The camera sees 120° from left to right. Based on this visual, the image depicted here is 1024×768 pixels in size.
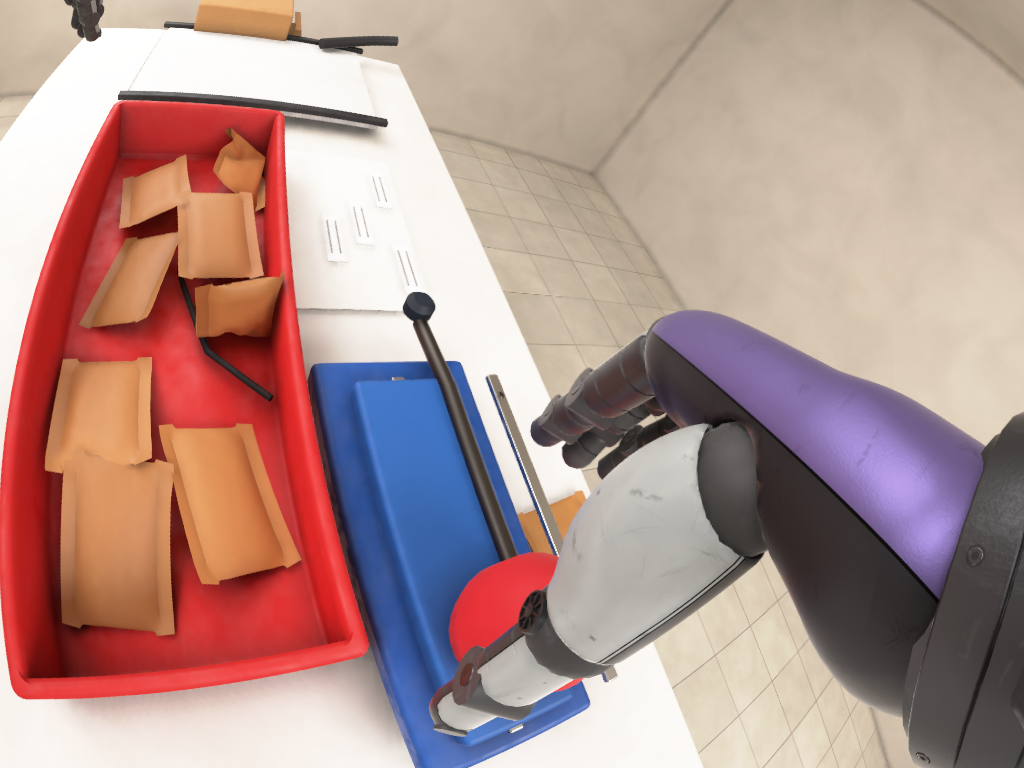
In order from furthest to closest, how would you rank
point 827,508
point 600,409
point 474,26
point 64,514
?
point 474,26, point 64,514, point 600,409, point 827,508

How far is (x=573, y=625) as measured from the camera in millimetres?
141

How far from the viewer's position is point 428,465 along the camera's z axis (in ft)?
1.755

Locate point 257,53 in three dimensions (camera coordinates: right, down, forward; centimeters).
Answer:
(-70.6, -91.7, 100.4)

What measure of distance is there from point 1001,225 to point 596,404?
2664 millimetres

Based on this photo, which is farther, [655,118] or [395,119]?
[655,118]

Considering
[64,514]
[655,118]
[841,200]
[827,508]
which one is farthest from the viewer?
[655,118]

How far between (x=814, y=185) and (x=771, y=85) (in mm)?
742

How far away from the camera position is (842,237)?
213.7 centimetres

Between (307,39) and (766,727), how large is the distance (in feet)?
10.071

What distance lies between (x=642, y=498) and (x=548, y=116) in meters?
3.455

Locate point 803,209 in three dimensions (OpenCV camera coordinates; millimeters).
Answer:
(1660, -994, 2308)

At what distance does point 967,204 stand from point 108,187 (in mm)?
3122

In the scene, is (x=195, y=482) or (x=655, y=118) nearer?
(x=195, y=482)

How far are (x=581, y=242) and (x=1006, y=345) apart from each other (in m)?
2.474

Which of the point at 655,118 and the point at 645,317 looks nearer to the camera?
the point at 645,317

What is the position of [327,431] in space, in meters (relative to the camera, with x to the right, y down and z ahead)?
(-0.211, 0.054, 0.529)

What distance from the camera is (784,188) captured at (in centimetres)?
238.7

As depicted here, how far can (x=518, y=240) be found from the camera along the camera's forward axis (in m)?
2.521

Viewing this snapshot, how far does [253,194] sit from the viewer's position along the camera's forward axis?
721 millimetres

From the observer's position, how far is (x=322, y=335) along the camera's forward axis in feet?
2.270

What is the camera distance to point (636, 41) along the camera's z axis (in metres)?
2.618

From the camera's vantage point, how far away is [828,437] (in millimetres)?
90
